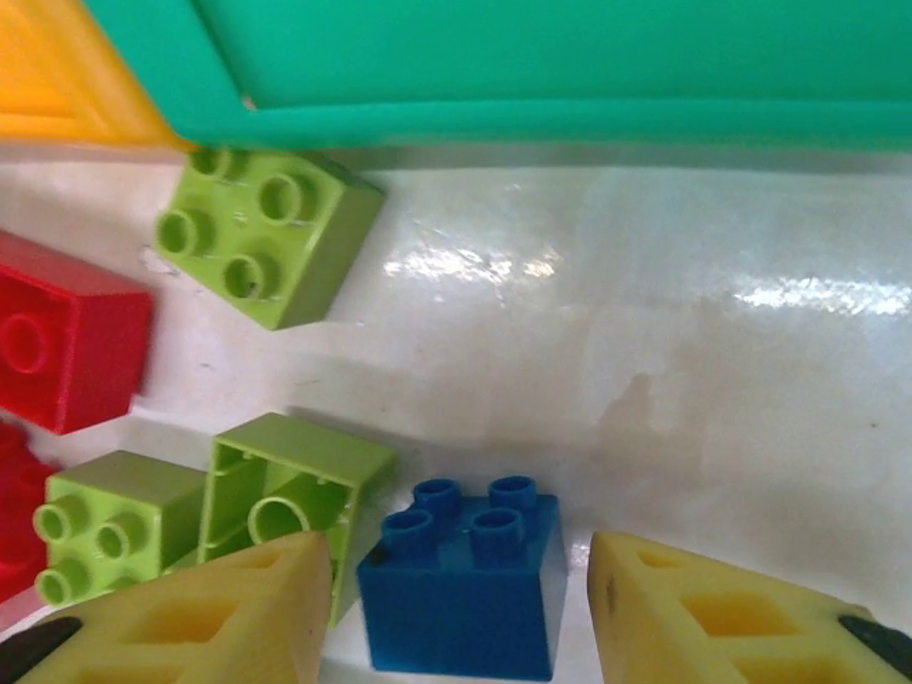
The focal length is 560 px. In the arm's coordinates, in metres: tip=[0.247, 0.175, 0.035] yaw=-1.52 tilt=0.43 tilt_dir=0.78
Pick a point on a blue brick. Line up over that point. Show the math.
Blue brick: at (463, 577)
Spot straight below the gripper: (460, 559)
Gap right in the picture: about 0.002 m
Gap up in the picture: about -0.001 m
Picture right, in the arm's axes = (cos(yaw), sin(yaw)) = (cos(-1.52), sin(-1.52)) = (0.051, -0.999)
Picture up, in the arm's axes = (-sin(yaw), cos(yaw)) = (0.999, 0.051)
Move = gap right * picture right + gap up * picture up = 0.002 * (0.051, -0.999) + (-0.001) * (0.999, 0.051) = (-0.001, -0.002) m
New position = tip + move = (0.247, 0.175) + (-0.001, -0.002) = (0.246, 0.173) m
Length of the move = sqrt((-0.001)^2 + (-0.002)^2) = 0.002 m
Lined up before moving (within 0.02 m)? 0.002 < 0.02, so yes
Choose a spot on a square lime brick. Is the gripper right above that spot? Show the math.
Square lime brick: at (267, 227)
Spot straight below the gripper: (460, 559)
Gap right in the picture: about -0.038 m
Gap up in the picture: about 0.056 m
Picture right, in the arm's axes = (cos(yaw), sin(yaw)) = (cos(-1.52), sin(-1.52)) = (0.051, -0.999)
Picture up, in the arm's axes = (-sin(yaw), cos(yaw)) = (0.999, 0.051)
Move = gap right * picture right + gap up * picture up = -0.038 * (0.051, -0.999) + 0.056 * (0.999, 0.051) = (0.054, 0.041) m
New position = tip + move = (0.247, 0.175) + (0.054, 0.041) = (0.301, 0.216) m
Length of the move = sqrt(0.054^2 + 0.041^2) = 0.068 m
Lined up (within 0.02 m)? 0.068 >= 0.02, so no
